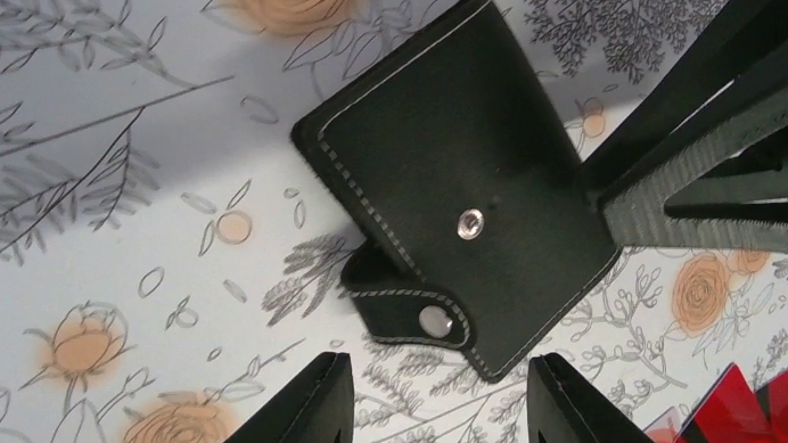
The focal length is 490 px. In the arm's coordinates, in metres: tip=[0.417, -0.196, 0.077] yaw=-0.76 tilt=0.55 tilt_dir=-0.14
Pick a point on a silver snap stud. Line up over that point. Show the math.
Silver snap stud: at (433, 317)
Spot straight below the gripper: (361, 300)
Gap right in the image ≈ 0.016 m
Gap up in the image ≈ -0.004 m
Image right, in the arm's axes = (cos(yaw), sin(yaw)) = (cos(-0.76), sin(-0.76)) = (0.725, -0.689)
Image up, in the arm's axes = (-sin(yaw), cos(yaw)) = (0.689, 0.725)
Move = gap right × image right + gap up × image up = 0.016 × (0.725, -0.689) + (-0.004) × (0.689, 0.725) = (0.009, -0.014) m
New position = tip + move = (0.417, -0.196) + (0.009, -0.014) = (0.426, -0.210) m
Distance to move = √(0.009² + (-0.014)²) = 0.017 m
Lined up before moving (within 0.02 m)? 0.017 < 0.02, so yes
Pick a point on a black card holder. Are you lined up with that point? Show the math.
Black card holder: at (436, 146)
Spot straight below the gripper: (361, 300)
Gap right in the image ≈ 0.020 m
Gap up in the image ≈ 0.044 m
Image right, in the arm's axes = (cos(yaw), sin(yaw)) = (cos(-0.76), sin(-0.76)) = (0.725, -0.689)
Image up, in the arm's axes = (-sin(yaw), cos(yaw)) = (0.689, 0.725)
Move = gap right × image right + gap up × image up = 0.020 × (0.725, -0.689) + 0.044 × (0.689, 0.725) = (0.045, 0.018) m
New position = tip + move = (0.417, -0.196) + (0.045, 0.018) = (0.462, -0.178) m
Distance to move = √(0.045² + 0.018²) = 0.048 m
Lined up (within 0.02 m)? 0.048 ≥ 0.02, so no
